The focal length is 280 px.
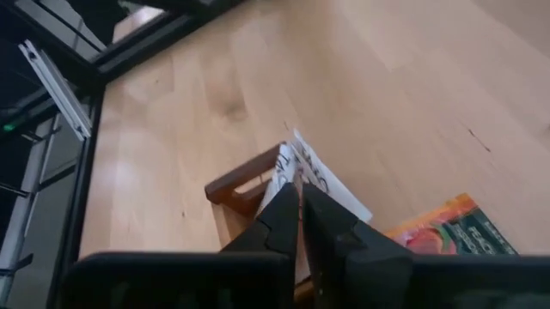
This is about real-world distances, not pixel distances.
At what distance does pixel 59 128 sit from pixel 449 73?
2.924m

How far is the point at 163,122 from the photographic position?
35.6cm

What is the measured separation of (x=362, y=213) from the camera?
0.427 feet

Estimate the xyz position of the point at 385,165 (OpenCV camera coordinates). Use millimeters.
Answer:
(87, 9, 215)

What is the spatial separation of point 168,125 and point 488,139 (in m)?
0.324

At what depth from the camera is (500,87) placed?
0.679 feet

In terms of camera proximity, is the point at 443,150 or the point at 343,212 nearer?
the point at 343,212

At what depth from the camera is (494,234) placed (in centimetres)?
16.5

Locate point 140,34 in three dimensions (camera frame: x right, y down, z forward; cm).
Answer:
(-22.1, -19.9, 46.1)

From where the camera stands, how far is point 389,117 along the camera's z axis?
0.232 metres

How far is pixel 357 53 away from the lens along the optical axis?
0.916 ft

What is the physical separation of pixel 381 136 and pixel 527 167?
3.67 inches

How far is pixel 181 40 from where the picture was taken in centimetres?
43.8

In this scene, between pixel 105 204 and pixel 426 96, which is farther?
pixel 105 204

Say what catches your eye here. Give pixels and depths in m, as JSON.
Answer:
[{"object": "orange packet", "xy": [447, 232], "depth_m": 0.175}]

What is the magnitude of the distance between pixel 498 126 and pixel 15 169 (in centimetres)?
284.1

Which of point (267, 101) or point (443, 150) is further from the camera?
point (267, 101)

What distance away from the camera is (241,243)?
6.2 centimetres
